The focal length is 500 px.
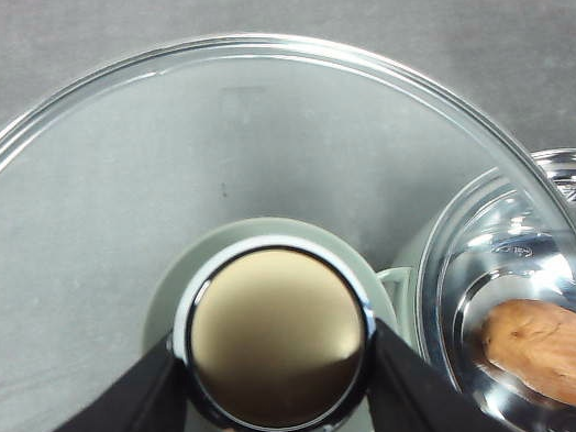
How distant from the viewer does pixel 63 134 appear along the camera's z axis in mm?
506

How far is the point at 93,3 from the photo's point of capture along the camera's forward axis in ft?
1.898

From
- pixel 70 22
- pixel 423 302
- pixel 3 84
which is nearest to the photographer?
pixel 423 302

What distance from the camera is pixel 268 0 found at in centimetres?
58.4

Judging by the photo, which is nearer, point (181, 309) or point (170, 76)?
point (181, 309)

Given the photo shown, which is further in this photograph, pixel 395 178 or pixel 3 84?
pixel 3 84

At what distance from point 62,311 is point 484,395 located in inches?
13.83

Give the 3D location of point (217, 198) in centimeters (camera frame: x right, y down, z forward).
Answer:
(-6.8, -1.7, 47.9)

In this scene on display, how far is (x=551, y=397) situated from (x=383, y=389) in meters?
0.310

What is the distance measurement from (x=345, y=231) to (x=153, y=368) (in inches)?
15.12

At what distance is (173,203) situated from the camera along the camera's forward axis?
47.6cm

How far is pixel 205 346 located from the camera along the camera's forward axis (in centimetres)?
9.9

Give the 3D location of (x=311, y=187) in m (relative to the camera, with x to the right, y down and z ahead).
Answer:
(0.023, -0.028, 0.485)

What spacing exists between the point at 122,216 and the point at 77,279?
0.229 feet

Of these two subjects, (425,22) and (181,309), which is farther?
(425,22)

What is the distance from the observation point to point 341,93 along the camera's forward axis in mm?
531

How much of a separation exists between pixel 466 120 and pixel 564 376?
0.231 meters

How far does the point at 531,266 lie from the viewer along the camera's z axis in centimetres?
39.0

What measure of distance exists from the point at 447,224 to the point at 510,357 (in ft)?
0.348

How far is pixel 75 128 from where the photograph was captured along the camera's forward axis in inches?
20.05

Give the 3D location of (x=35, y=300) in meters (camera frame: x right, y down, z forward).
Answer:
(-0.220, 0.074, 0.436)

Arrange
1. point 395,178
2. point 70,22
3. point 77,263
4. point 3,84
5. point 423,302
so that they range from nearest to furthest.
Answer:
point 423,302
point 77,263
point 395,178
point 3,84
point 70,22

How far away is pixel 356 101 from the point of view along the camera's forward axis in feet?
1.729
